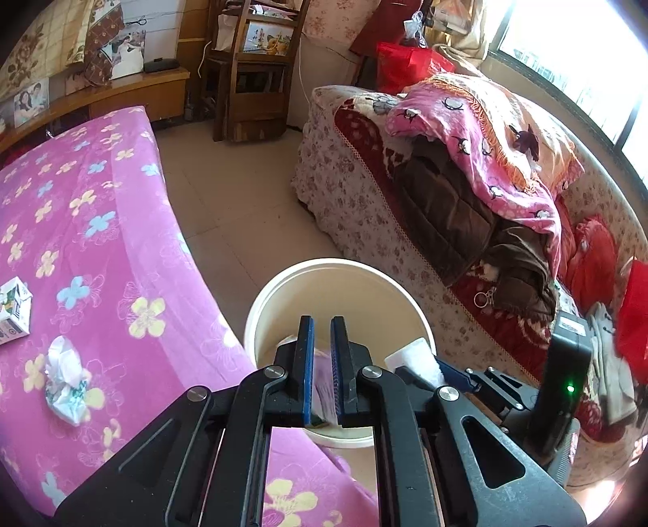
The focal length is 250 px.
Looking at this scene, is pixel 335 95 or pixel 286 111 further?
pixel 286 111

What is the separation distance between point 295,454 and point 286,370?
0.375 ft

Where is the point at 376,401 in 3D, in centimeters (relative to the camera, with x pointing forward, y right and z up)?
(6.8, 1.7, -4.3)

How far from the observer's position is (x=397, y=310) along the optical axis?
38.2 centimetres

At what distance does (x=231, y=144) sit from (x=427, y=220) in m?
1.139

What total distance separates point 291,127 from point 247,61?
588mm

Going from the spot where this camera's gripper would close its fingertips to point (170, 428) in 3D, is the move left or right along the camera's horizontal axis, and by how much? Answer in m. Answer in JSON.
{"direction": "left", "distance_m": 0.042}

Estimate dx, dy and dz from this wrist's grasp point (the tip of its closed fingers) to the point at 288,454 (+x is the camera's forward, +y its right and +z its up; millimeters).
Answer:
(7, -22, -98)

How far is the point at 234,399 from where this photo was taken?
2.47 inches

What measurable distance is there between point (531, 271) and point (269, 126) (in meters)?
1.347

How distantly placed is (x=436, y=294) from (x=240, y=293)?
53.4 centimetres

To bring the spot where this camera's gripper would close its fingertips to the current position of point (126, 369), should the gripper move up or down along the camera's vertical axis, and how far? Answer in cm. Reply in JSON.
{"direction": "down", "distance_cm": 4.5}

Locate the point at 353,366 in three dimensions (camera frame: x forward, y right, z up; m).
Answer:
(0.083, 0.012, -0.036)

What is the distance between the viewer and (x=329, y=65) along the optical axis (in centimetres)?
110.8

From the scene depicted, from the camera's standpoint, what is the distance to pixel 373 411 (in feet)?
0.211

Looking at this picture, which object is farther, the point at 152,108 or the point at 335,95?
the point at 152,108

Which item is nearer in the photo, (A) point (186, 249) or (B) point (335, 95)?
(A) point (186, 249)

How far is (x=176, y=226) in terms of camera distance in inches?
9.21

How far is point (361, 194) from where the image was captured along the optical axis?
66.4 centimetres

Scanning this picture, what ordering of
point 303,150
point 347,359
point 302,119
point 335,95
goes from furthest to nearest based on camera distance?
point 302,119, point 303,150, point 335,95, point 347,359

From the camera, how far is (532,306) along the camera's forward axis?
38.1cm

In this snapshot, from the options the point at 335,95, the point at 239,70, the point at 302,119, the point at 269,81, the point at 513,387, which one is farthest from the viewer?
the point at 302,119

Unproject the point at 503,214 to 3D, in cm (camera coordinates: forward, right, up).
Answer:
(44.1, 40.9, 11.4)

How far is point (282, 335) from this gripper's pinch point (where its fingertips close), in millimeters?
362

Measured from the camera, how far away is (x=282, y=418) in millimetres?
63

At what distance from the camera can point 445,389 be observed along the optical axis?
0.066m

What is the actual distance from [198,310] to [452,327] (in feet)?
1.924
